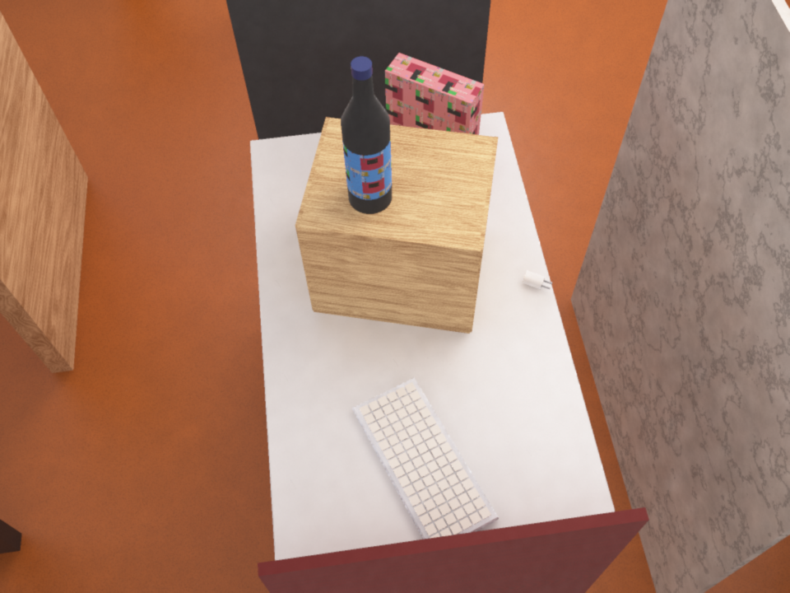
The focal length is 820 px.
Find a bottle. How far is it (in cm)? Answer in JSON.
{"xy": [366, 144], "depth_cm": 124.2}
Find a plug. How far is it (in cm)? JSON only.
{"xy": [535, 280], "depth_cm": 162.7}
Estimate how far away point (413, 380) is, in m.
1.527
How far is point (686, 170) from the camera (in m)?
1.707
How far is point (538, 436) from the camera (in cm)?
148.0
